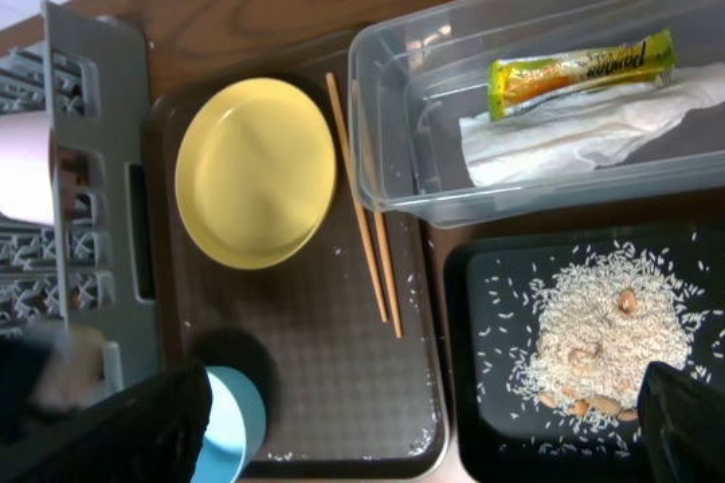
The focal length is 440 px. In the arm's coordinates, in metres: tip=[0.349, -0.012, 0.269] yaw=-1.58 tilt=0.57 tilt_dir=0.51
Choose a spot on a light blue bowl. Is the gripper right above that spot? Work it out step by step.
Light blue bowl: pixel (232, 438)
Spot straight below the gripper: (522, 302)
Offset right in the image ≈ -0.283 m
Offset up in the image ≈ -0.144 m
Image right, in the arm's axes = (cos(yaw), sin(yaw)) = (cos(-1.58), sin(-1.58)) = (-0.009, -1.000)
Image up, in the arm's axes = (-sin(yaw), cos(yaw)) = (1.000, -0.009)
Move = offset right * image right + offset up * image up = -0.283 * (-0.009, -1.000) + (-0.144) * (1.000, -0.009) = (-0.141, 0.284) m
Goal = tip + move = (0.349, -0.012) + (-0.141, 0.284) = (0.208, 0.272) m
Distance to move = sqrt((-0.141)^2 + 0.284^2) = 0.317 m
Lined up (within 0.02 m)? 0.317 >= 0.02, so no
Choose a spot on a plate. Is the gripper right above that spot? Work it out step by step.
Plate: pixel (257, 154)
Spot straight below the gripper: (522, 302)
Offset right in the image ≈ -0.259 m
Offset up in the image ≈ 0.140 m
Image right, in the arm's axes = (cos(yaw), sin(yaw)) = (cos(-1.58), sin(-1.58)) = (-0.009, -1.000)
Image up, in the arm's axes = (-sin(yaw), cos(yaw)) = (1.000, -0.009)
Move = offset right * image right + offset up * image up = -0.259 * (-0.009, -1.000) + 0.140 * (1.000, -0.009) = (0.142, 0.258) m
Goal = tip + move = (0.349, -0.012) + (0.142, 0.258) = (0.491, 0.246) m
Distance to move = sqrt(0.142^2 + 0.258^2) = 0.294 m
Lined up (within 0.02 m)? 0.294 >= 0.02, so no
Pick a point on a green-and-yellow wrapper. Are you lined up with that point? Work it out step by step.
Green-and-yellow wrapper: pixel (528, 79)
Spot straight below the gripper: (522, 302)
Offset right in the image ≈ 0.008 m
Offset up in the image ≈ 0.171 m
Image right, in the arm's axes = (cos(yaw), sin(yaw)) = (cos(-1.58), sin(-1.58)) = (-0.009, -1.000)
Image up, in the arm's axes = (-sin(yaw), cos(yaw)) = (1.000, -0.009)
Move = offset right * image right + offset up * image up = 0.008 * (-0.009, -1.000) + 0.171 * (1.000, -0.009) = (0.171, -0.010) m
Goal = tip + move = (0.349, -0.012) + (0.171, -0.010) = (0.520, -0.022) m
Distance to move = sqrt(0.171^2 + (-0.010)^2) = 0.171 m
Lined up (within 0.02 m)? 0.171 >= 0.02, so no
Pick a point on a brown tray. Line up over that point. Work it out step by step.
Brown tray: pixel (281, 322)
Spot straight below the gripper: (522, 302)
Offset right in the image ≈ -0.230 m
Offset up in the image ≈ -0.027 m
Image right, in the arm's axes = (cos(yaw), sin(yaw)) = (cos(-1.58), sin(-1.58)) = (-0.009, -1.000)
Image up, in the arm's axes = (-sin(yaw), cos(yaw)) = (1.000, -0.009)
Move = offset right * image right + offset up * image up = -0.230 * (-0.009, -1.000) + (-0.027) * (1.000, -0.009) = (-0.025, 0.230) m
Goal = tip + move = (0.349, -0.012) + (-0.025, 0.230) = (0.324, 0.218) m
Distance to move = sqrt((-0.025)^2 + 0.230^2) = 0.231 m
Lined up already (within 0.02 m)? 0.231 >= 0.02, so no
